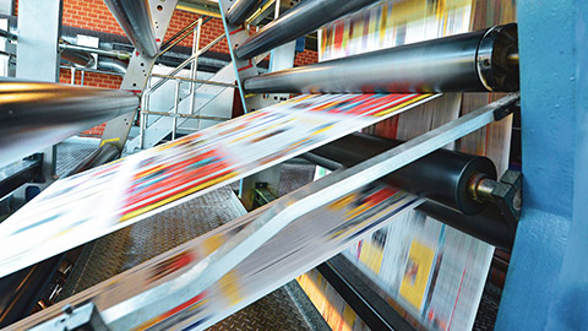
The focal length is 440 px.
Query: how far away is the cylindrical roller located at <410, 69> from the camera in this shot
(in feet) Number only.
Result: 5.9
Query: For a 1 foot opening, is the cylindrical roller located at <410, 69> narrow enough? Write 1 for yes and 0 for no.
Result: 1
